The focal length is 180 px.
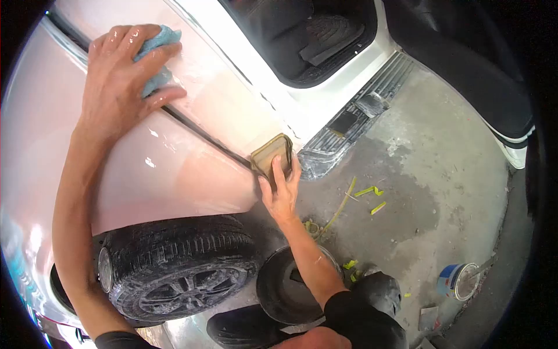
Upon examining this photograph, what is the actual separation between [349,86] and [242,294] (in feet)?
3.699

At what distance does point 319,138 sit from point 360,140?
0.466m

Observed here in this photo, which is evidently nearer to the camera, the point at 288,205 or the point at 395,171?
the point at 288,205

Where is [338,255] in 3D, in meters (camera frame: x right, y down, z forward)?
(0.354, 0.383, 0.756)

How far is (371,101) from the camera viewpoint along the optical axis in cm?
58.3

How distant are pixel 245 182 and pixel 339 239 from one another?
25.00 inches

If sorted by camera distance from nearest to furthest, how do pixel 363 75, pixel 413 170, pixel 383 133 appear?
1. pixel 363 75
2. pixel 413 170
3. pixel 383 133

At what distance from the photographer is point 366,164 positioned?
0.880 m

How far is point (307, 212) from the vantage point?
907 millimetres

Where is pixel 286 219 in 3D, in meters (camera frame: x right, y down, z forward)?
(0.047, 0.100, 0.408)

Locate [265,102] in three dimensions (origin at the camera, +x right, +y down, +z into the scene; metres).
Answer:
(0.000, -0.132, 0.301)

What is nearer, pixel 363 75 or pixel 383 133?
pixel 363 75

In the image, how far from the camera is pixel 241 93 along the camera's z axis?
10.08 inches

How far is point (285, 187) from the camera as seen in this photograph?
37.7cm

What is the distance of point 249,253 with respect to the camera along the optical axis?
61.8 cm

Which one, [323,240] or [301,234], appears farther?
[323,240]

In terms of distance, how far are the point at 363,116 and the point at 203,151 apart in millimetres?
601

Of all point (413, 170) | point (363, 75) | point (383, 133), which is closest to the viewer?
point (363, 75)

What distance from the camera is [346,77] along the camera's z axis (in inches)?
20.37

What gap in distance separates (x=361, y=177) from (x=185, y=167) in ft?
2.880

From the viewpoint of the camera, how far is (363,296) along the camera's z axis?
0.890ft

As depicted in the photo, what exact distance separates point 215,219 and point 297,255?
31.5 centimetres

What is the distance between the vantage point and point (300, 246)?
39.9cm
